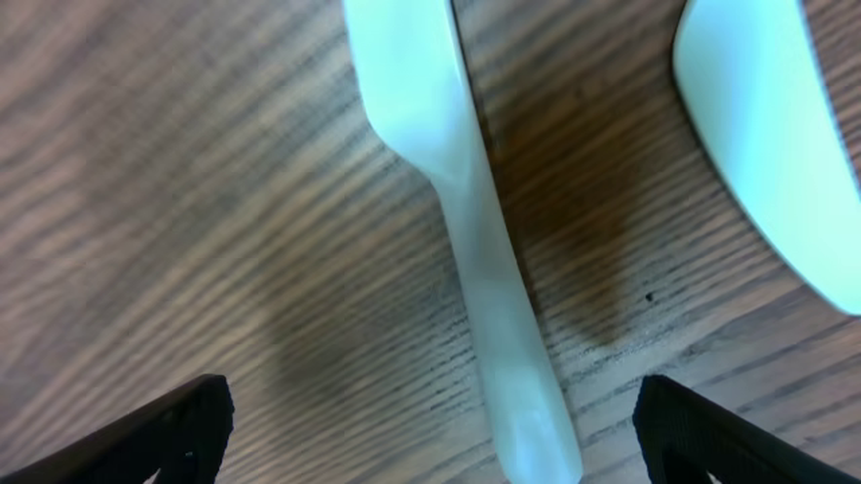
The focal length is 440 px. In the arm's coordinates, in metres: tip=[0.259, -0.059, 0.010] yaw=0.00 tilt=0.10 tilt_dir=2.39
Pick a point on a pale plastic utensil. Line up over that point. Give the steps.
Pale plastic utensil: pixel (751, 86)
Going straight down, the gripper lands at: (432, 343)
Offset right in the picture ≈ 0.064 m
Offset up in the picture ≈ 0.064 m
Picture right, in the arm's axes = (cos(yaw), sin(yaw)) = (cos(0.00), sin(0.00)) = (1.000, 0.000)
Picture up, in the arm's axes = (-sin(yaw), cos(yaw)) = (0.000, 1.000)
Move = offset right × picture right + offset up × picture up = 0.064 × (1.000, 0.000) + 0.064 × (0.000, 1.000) = (0.064, 0.064) m
Target = tip + move = (0.259, -0.059) + (0.064, 0.064) = (0.323, 0.005) m
Distance to move = √(0.064² + 0.064²) = 0.091 m
Already lined up (within 0.02 m)? 0.091 ≥ 0.02, so no
